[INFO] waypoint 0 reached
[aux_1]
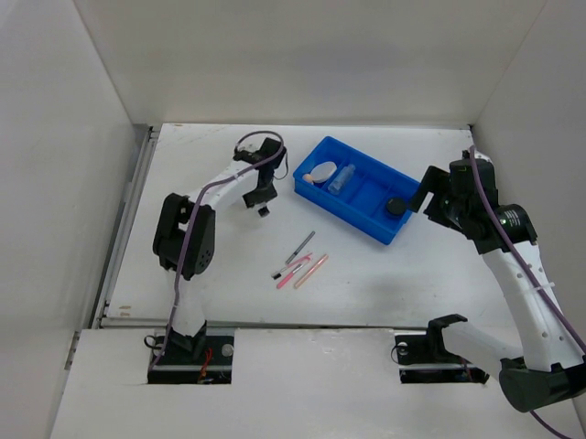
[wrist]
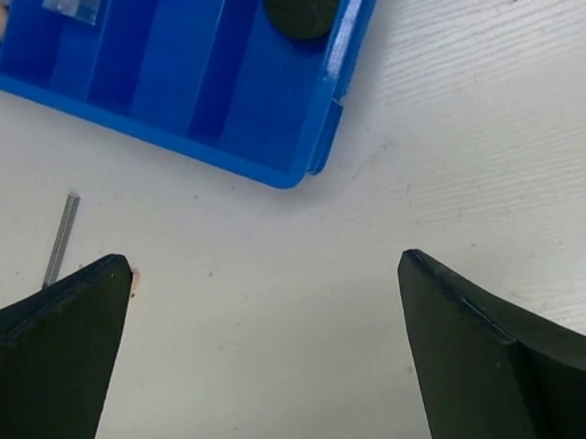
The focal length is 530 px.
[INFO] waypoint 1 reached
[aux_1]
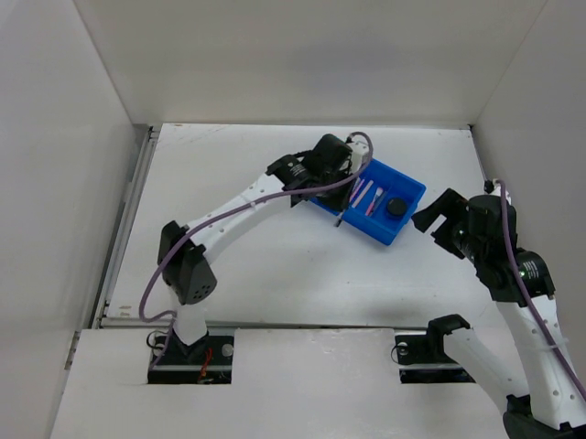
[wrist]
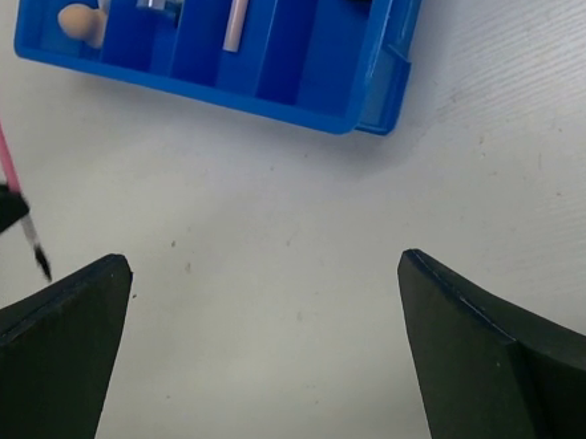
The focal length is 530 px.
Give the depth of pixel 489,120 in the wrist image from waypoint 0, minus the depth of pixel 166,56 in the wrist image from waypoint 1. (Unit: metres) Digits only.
-0.124
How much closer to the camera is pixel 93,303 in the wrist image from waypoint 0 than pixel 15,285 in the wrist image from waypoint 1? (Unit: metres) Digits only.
0.486
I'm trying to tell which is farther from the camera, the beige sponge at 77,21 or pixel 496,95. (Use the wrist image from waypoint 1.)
beige sponge at 77,21
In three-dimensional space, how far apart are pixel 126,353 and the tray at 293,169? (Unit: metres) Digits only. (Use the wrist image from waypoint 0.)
0.247
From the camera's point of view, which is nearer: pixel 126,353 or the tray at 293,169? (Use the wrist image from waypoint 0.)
tray at 293,169
